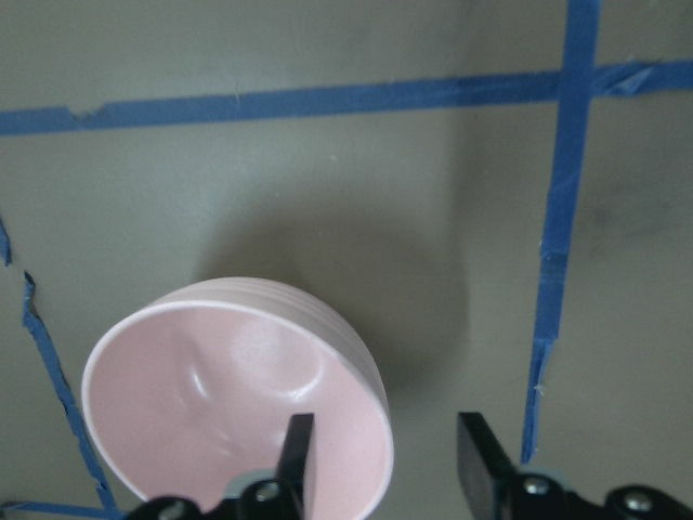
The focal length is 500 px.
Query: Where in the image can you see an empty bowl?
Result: (207,401)
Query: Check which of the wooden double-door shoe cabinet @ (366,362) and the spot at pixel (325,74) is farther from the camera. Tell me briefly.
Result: I can't spot any wooden double-door shoe cabinet.
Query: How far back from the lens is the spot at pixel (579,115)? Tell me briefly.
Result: About 17.1 cm.
